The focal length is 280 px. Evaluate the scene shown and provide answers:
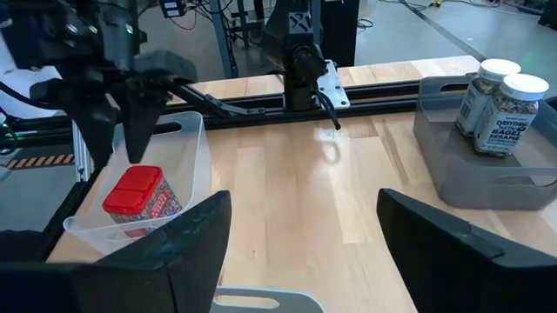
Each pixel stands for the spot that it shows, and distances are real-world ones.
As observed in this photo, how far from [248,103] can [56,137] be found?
1.223 feet

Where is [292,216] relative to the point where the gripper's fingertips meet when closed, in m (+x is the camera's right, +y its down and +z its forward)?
(0.009, 0.061, 0.269)

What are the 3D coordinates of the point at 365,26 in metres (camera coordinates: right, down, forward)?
(0.970, -1.451, 3.166)

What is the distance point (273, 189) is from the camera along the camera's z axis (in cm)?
41.7

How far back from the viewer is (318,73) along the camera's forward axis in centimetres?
45.4

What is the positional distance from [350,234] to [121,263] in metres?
0.33

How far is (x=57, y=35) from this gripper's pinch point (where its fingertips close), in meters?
0.25

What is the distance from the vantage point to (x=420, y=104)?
43.8cm

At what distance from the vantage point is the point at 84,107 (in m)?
0.28

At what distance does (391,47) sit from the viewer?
107.40 inches

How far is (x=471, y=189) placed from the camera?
0.34 meters

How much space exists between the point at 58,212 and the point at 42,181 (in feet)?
0.35

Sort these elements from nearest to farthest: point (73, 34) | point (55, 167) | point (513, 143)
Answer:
point (73, 34), point (513, 143), point (55, 167)

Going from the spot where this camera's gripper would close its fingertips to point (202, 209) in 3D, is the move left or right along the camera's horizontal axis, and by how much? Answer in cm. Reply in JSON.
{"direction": "left", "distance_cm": 3.4}

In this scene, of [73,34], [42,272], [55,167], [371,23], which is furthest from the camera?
[371,23]

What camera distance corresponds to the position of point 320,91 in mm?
515

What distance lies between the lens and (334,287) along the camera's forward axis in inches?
12.04

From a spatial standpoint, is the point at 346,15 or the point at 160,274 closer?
the point at 160,274

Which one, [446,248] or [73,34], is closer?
[446,248]

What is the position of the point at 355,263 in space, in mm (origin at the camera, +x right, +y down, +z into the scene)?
(88, 122, 323)

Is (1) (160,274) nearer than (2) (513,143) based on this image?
Yes

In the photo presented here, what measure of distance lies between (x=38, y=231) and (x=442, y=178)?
21.79 inches

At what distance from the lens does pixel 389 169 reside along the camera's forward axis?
42.3cm

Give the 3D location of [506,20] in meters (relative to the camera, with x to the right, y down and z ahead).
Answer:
(2.360, -1.406, 2.920)

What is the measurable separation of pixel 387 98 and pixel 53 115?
66.6cm

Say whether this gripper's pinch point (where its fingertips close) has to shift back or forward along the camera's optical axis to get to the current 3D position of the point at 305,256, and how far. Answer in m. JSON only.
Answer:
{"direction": "forward", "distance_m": 0.226}

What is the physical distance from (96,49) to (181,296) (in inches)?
10.45
